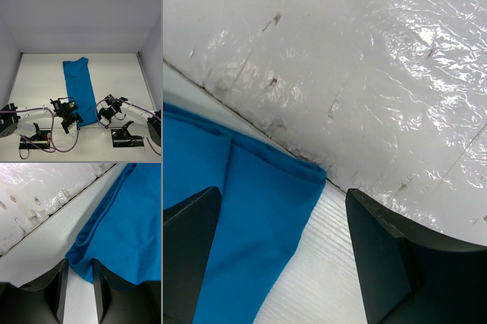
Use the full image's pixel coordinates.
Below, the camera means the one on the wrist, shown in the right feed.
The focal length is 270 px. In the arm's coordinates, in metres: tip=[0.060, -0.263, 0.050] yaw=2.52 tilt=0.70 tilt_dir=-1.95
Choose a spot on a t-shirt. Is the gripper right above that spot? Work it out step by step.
T-shirt: at (178, 173)
Where the gripper would land: (291, 181)
Gap right in the image ≈ -0.086 m
Gap up in the image ≈ 0.000 m
Image right, in the arm's axes = (cos(yaw), sin(yaw)) = (cos(2.52), sin(2.52)) = (-0.813, 0.582)
Image up, in the arm's axes = (-sin(yaw), cos(yaw)) = (-0.582, -0.813)
Move = gap right * image right + gap up * image up = -0.086 * (-0.813, 0.582) + 0.000 * (-0.582, -0.813) = (0.070, -0.050) m
New position = tip + move = (0.060, -0.263) + (0.070, -0.050) = (0.130, -0.313) m
Distance to move = sqrt(0.070^2 + (-0.050)^2) = 0.086 m
Lined up (within 0.02 m)? 0.086 >= 0.02, so no
